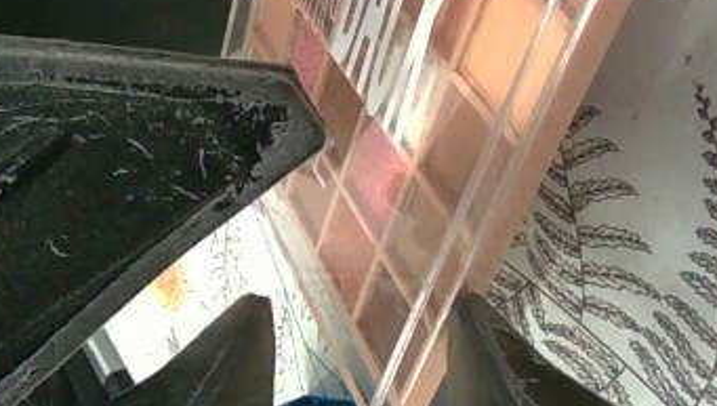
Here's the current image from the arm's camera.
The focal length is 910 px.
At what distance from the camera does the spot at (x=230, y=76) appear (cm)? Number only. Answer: 12.8
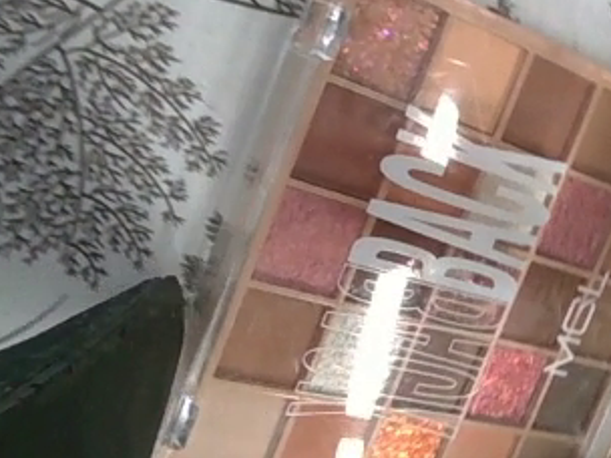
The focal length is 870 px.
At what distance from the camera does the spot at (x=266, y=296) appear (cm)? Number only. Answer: 16.0
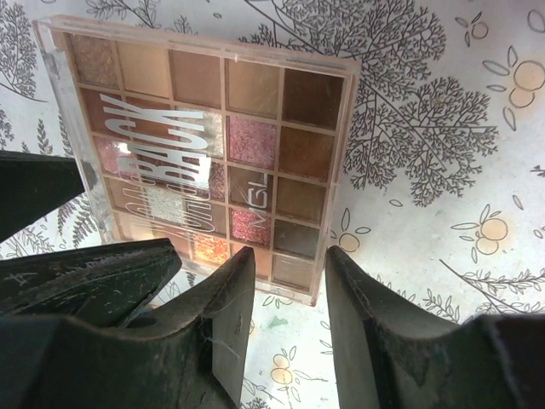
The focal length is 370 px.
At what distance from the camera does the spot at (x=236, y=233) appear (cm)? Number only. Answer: 15.9
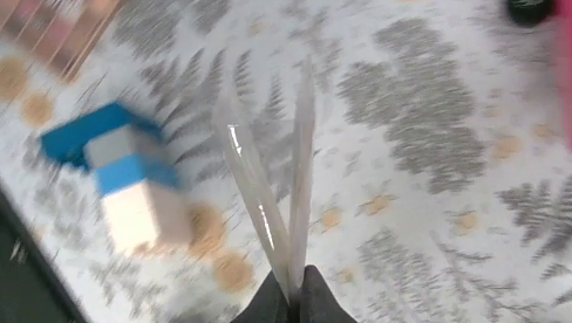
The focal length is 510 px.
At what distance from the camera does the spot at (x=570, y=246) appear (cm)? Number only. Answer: 30.8
